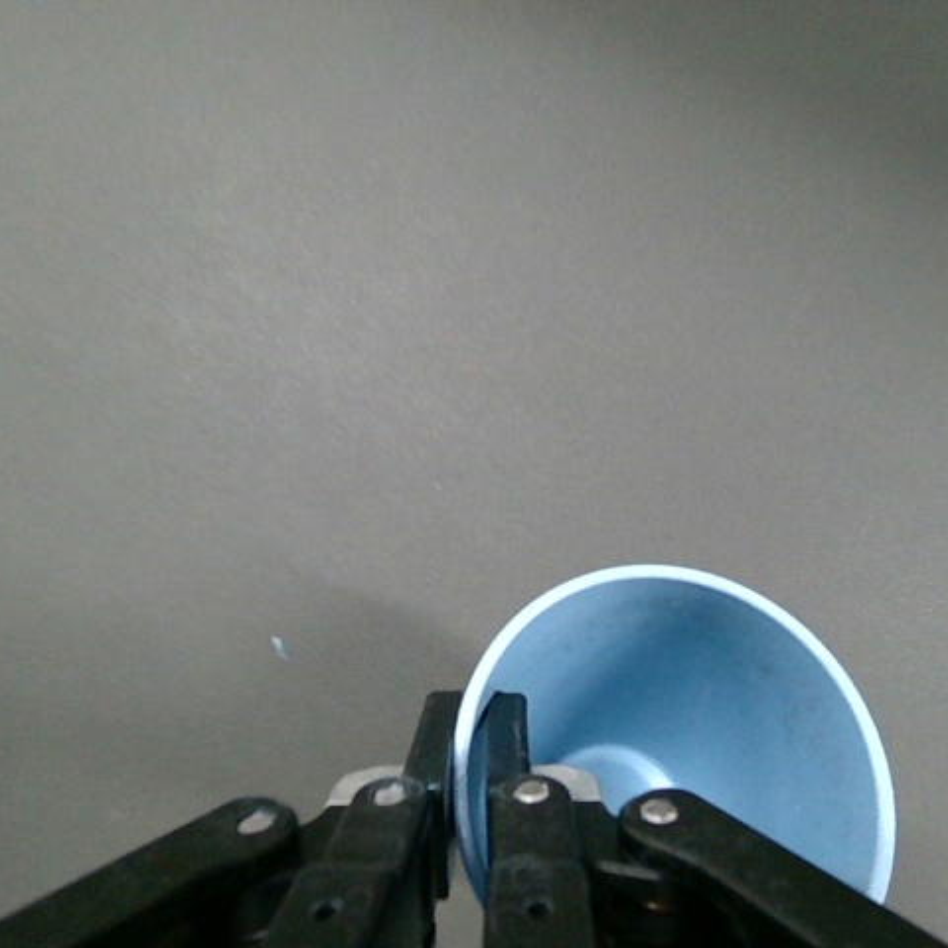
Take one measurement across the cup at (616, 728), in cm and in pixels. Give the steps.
Actual size ≈ 8.2 cm
Endpoints: (459, 724), (880, 737)
Apparent size = √((880 − 459)² + (737 − 724)²) = 421 px
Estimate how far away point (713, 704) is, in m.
0.187
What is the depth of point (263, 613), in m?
0.276
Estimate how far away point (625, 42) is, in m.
0.320
